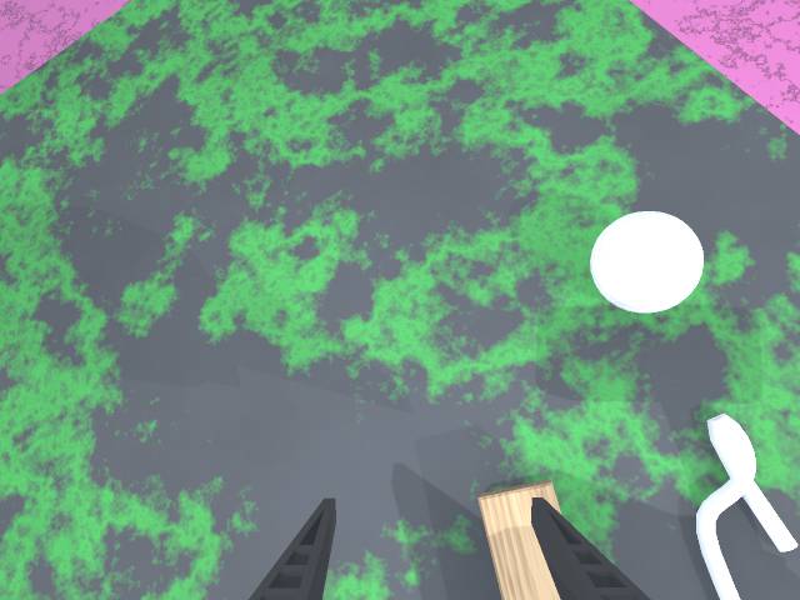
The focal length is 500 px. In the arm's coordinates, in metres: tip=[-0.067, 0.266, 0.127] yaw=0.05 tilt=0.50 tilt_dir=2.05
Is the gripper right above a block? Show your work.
Block: pixel (518, 541)
Where the gripper would land: (454, 497)
Offset right in the image ≈ 0.025 m
Offset up in the image ≈ -0.012 m
Image right, in the arm's axes = (cos(yaw), sin(yaw)) = (cos(0.05), sin(0.05)) = (0.999, 0.050)
Image up, in the arm's axes = (-sin(yaw), cos(yaw)) = (-0.050, 0.999)
Move = offset right × image right + offset up × image up = 0.025 × (0.999, 0.050) + (-0.012) × (-0.050, 0.999) = (0.026, -0.011) m
Target = tip + move = (-0.067, 0.266) + (0.026, -0.011) = (-0.041, 0.255) m
Length of the move = √(0.026² + (-0.011)²) = 0.028 m
Lined up (within 0.02 m)? 0.028 ≥ 0.02, so no
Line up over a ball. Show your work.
Ball: pixel (646, 261)
Where the gripper would land: (454, 497)
Offset right in the image ≈ 0.077 m
Offset up in the image ≈ 0.082 m
Image right, in the arm's axes = (cos(yaw), sin(yaw)) = (cos(0.05), sin(0.05)) = (0.999, 0.050)
Image up, in the arm's axes = (-sin(yaw), cos(yaw)) = (-0.050, 0.999)
Move = offset right × image right + offset up × image up = 0.077 × (0.999, 0.050) + 0.082 × (-0.050, 0.999) = (0.073, 0.086) m
Target = tip + move = (-0.067, 0.266) + (0.073, 0.086) = (0.006, 0.352) m
Length of the move = √(0.073² + 0.086²) = 0.113 m
Lined up already (within 0.02 m)? 0.113 ≥ 0.02, so no
